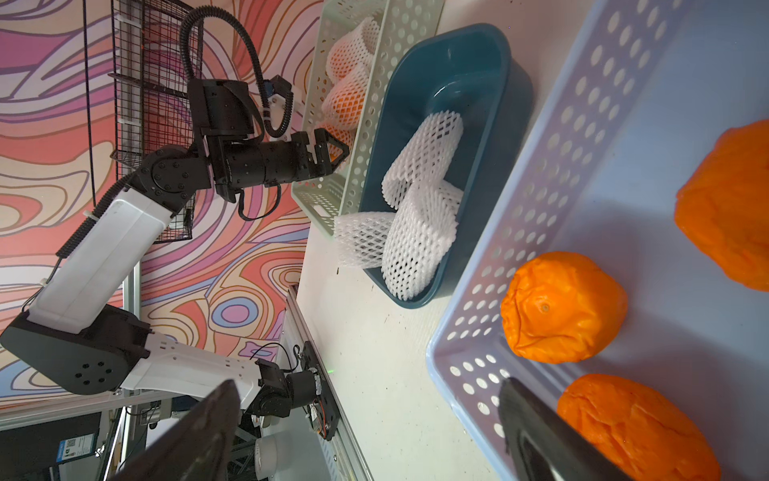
From the fingertips, the distance to the orange at (x=564, y=304) comes to fourteen centimetres.
Only counting the approach direction, the blue basket at (x=457, y=72) is forward of the fingertip plane by twenty-eight centimetres.
For a straight-on approach to the blue basket at (x=457, y=72), shift the end effector nine centimetres right and eleven centimetres up.
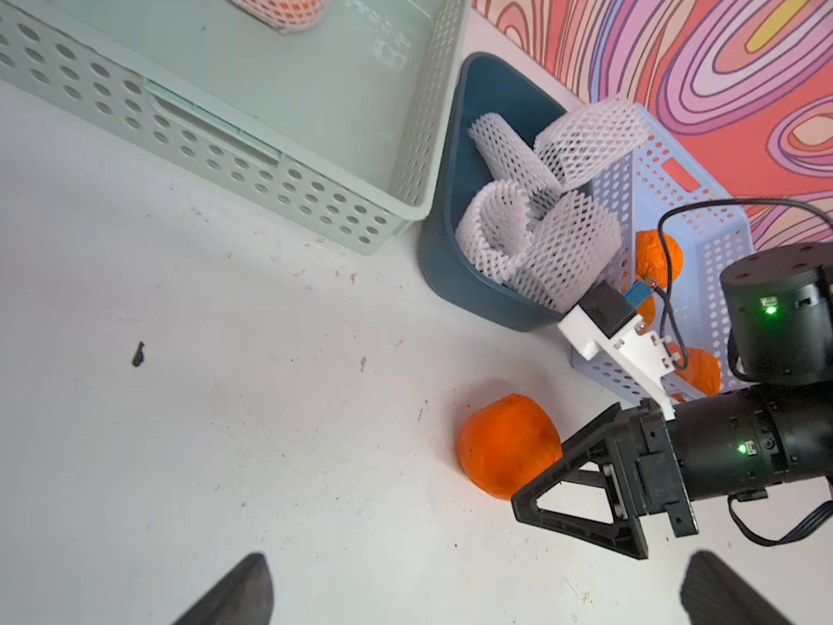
From the fingertips, the distance to the orange at (x=509, y=444) comes to twenty-two centimetres.
Only counting the approach direction, the green basket at (x=309, y=120) is forward of the fingertip plane by thirty-three centimetres.
For a straight-on approach to the green basket at (x=309, y=120), shift the end effector fourteen centimetres left and six centimetres up.
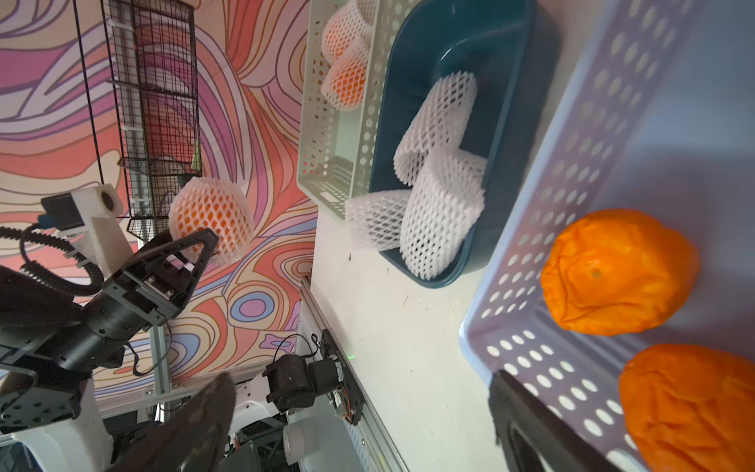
From the fingertips, the distance to the blue basket at (x=496, y=40) comes to thirty centimetres.
Only counting the approach direction, the orange at (x=622, y=266) is forward of the fingertip plane by six centimetres.
For a straight-on approach to the orange at (x=622, y=266), shift the end effector fourteen centimetres right and one centimetre up.
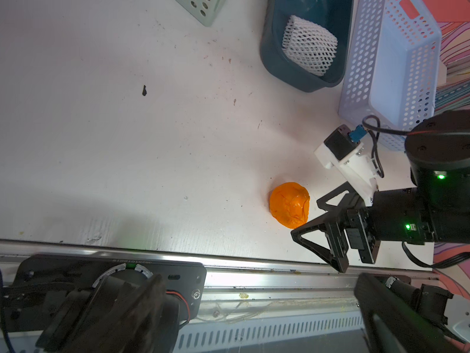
From the fingertips, the distance to the orange at (x=289, y=201) comes to twenty-three centimetres.
